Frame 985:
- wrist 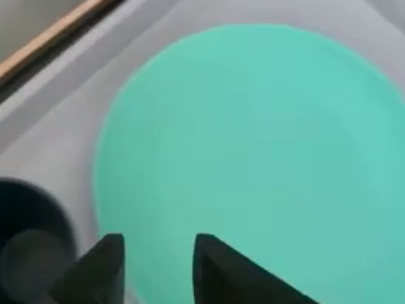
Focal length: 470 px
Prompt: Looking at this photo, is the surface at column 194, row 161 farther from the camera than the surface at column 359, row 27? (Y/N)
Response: N

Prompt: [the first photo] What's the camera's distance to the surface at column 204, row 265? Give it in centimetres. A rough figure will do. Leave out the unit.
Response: 9

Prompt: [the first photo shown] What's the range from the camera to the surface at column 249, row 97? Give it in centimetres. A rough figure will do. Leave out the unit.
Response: 39

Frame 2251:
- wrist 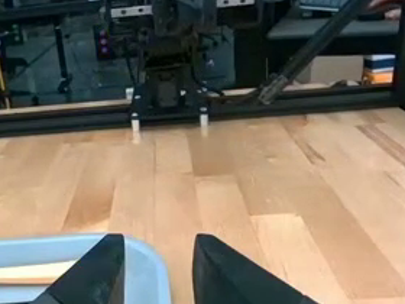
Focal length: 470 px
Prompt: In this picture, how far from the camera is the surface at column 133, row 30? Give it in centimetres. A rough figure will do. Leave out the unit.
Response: 59

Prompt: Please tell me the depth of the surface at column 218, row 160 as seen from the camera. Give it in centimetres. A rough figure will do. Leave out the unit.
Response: 65

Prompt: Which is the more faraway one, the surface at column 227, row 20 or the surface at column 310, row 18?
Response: surface at column 310, row 18

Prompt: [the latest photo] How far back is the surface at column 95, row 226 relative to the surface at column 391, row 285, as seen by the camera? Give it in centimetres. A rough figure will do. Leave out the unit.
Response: 9

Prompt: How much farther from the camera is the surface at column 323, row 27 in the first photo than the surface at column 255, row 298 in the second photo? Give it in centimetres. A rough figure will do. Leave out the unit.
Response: 35

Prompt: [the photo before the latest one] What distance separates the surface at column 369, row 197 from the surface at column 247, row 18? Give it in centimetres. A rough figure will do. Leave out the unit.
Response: 17

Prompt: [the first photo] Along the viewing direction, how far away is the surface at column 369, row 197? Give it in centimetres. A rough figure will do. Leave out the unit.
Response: 38

